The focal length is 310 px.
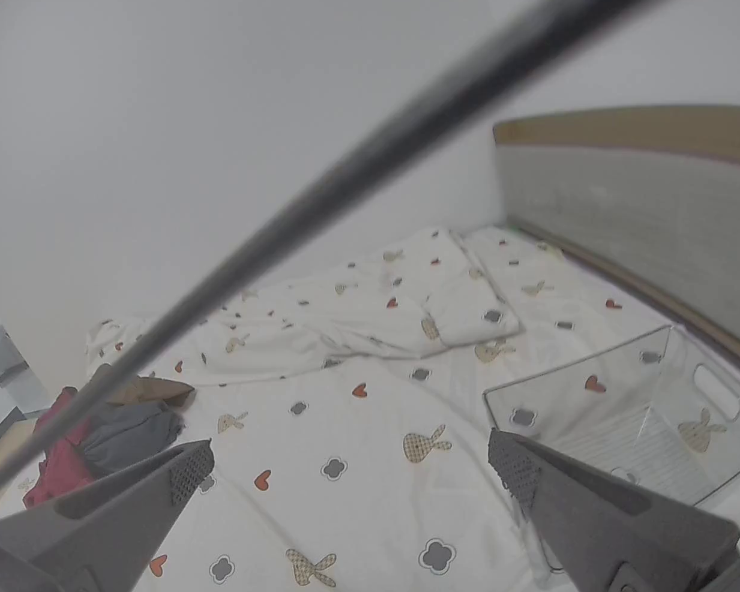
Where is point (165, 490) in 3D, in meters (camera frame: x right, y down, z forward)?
(-0.052, 0.051, 0.063)

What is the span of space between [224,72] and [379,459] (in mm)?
1314

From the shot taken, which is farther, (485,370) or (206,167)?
(206,167)

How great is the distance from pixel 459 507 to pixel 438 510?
0.098 feet

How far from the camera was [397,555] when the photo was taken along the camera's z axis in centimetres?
34.5

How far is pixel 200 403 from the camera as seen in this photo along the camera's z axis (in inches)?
30.33

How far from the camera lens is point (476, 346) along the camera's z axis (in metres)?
0.673

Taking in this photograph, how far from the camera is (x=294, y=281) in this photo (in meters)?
1.203

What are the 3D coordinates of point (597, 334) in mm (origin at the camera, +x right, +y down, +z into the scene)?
(483, 84, 576)

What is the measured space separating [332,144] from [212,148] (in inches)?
18.45

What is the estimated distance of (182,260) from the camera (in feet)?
3.932

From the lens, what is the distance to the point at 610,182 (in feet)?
2.041

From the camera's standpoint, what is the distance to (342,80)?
998mm

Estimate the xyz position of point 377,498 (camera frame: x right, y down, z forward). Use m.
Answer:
(0.015, 0.313, 0.432)

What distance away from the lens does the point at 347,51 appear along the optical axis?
0.956 m

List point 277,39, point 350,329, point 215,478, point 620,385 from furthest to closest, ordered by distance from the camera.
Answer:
point 277,39
point 350,329
point 215,478
point 620,385

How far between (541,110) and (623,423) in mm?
1055

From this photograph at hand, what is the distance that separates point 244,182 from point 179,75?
1.672 feet

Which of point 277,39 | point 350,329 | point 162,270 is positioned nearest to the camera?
point 350,329

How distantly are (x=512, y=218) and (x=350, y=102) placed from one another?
796 millimetres

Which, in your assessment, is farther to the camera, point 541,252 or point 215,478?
point 541,252

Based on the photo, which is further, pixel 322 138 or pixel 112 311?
pixel 112 311

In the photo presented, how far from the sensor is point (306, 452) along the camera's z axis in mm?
550
